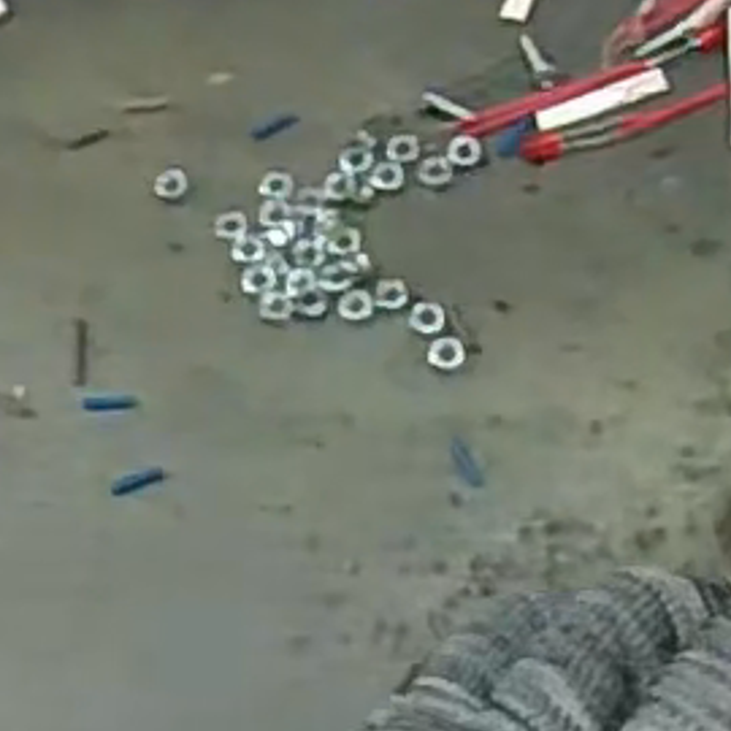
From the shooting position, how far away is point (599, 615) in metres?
0.23

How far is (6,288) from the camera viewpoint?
348 mm

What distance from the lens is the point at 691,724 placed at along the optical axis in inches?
8.08

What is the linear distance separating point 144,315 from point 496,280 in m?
0.07

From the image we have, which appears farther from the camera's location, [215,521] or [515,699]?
[215,521]

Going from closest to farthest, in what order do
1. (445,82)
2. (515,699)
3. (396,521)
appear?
(515,699) < (396,521) < (445,82)

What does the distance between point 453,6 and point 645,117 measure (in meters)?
0.05

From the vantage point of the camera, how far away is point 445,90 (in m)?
0.35

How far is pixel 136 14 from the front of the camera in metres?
0.37

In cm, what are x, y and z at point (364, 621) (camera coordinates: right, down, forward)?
(0.0, 4.9, 30.8)

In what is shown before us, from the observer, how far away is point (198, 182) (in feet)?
1.15

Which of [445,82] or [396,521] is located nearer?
[396,521]

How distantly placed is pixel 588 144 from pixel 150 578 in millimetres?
129

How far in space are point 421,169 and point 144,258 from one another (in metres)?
0.06

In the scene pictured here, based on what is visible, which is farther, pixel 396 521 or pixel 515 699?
pixel 396 521

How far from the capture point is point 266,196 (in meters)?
0.34

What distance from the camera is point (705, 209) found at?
0.33m

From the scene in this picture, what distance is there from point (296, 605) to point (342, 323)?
59mm

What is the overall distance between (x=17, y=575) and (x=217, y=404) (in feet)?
0.17

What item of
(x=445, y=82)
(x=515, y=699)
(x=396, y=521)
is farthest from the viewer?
(x=445, y=82)

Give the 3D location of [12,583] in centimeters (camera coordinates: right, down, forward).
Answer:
(-6.9, 4.3, 32.2)

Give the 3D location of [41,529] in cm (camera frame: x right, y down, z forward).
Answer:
(-6.4, 3.2, 32.6)

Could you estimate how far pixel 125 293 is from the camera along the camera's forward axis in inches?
13.53
